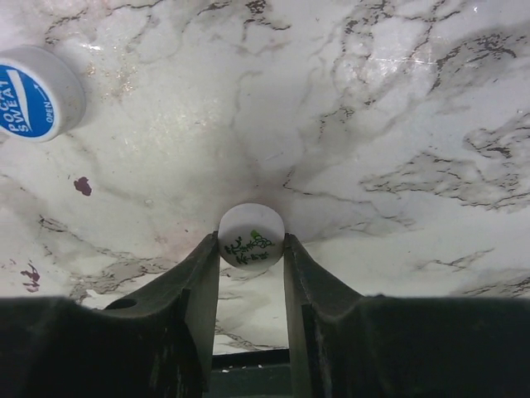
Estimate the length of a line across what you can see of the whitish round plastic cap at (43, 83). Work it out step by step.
True size ≈ 3.0 cm
Edges: (43, 50), (43, 140)
Apparent size = 140 - 50 = 90 px
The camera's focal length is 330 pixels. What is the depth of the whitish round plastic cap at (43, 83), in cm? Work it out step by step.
Depth = focal length · true size / apparent size = 330 · 3.0 / 90 = 11.0 cm
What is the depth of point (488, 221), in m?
0.143
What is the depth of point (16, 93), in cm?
10.5
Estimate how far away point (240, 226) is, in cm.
13.3
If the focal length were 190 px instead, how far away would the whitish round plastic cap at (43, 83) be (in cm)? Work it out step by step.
Depth = focal length · true size / apparent size = 190 · 3.0 / 90 = 6.3 cm
